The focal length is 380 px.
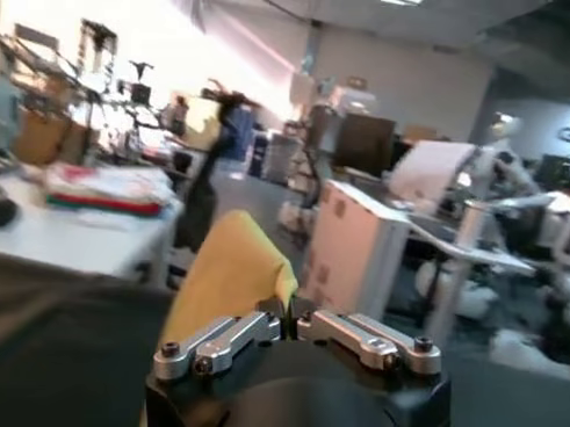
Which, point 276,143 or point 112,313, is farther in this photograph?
point 276,143

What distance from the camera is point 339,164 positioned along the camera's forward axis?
2302mm

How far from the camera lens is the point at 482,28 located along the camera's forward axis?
6202mm

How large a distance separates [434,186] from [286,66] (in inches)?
206.46

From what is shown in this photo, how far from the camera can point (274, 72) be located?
274.49 inches

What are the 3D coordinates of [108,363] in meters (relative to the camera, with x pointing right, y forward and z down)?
(-0.210, 0.442, 0.178)

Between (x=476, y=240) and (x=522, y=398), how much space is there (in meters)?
0.969

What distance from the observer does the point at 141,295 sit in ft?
1.967

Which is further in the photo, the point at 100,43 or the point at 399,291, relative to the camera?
the point at 399,291

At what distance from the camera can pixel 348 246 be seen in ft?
4.823

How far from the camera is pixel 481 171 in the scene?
283.5 centimetres

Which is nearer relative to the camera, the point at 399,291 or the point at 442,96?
the point at 399,291

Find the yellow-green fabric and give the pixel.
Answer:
[231,277]

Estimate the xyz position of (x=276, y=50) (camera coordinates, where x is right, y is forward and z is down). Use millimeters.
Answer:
(-153, 6858, -2930)

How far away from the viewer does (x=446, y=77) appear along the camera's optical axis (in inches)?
287.14

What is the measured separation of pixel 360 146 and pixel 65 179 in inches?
66.49

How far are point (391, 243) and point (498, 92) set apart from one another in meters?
7.157

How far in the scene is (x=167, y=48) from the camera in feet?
21.470
